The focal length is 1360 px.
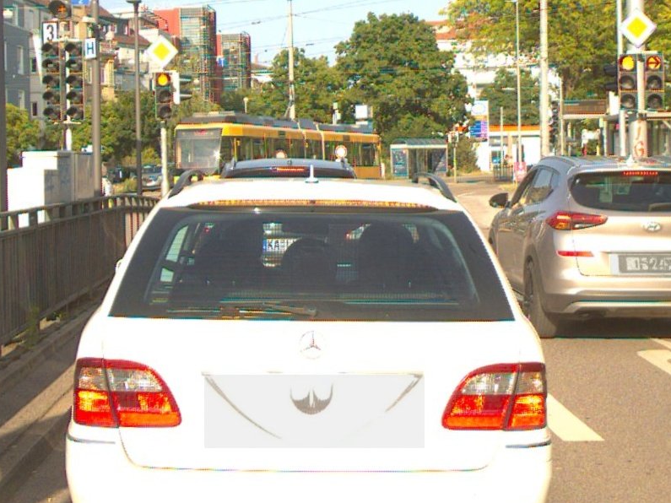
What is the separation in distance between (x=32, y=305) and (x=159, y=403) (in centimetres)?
609

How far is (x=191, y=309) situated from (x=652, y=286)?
26.5ft

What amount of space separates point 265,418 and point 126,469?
48 centimetres

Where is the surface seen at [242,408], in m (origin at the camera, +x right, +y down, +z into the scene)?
(-0.29, 0.47, 4.35)

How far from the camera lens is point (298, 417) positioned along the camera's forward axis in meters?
4.50

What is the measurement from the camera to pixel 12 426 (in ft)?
24.9

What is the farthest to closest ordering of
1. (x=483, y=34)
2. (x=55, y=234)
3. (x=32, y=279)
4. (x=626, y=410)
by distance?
(x=483, y=34) → (x=55, y=234) → (x=32, y=279) → (x=626, y=410)

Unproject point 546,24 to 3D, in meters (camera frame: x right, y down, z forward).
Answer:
(11.01, -11.32, 70.78)

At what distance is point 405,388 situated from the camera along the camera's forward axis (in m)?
4.49

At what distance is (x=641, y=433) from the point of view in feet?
27.2

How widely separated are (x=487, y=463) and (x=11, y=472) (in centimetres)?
295

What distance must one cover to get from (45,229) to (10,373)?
7.96 ft

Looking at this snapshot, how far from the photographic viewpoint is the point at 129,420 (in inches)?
183

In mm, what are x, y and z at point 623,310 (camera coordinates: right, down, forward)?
(2557, 492, 12152)

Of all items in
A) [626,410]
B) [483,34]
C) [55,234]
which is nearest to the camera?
[626,410]

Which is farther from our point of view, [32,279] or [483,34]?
[483,34]

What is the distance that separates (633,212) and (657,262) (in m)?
0.48

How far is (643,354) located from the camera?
458 inches

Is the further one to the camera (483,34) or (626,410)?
(483,34)

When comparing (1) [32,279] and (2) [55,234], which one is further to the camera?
(2) [55,234]

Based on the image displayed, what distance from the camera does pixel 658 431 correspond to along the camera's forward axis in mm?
8110

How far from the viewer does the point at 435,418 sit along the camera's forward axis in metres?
4.43

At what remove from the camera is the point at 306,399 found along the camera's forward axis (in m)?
4.61
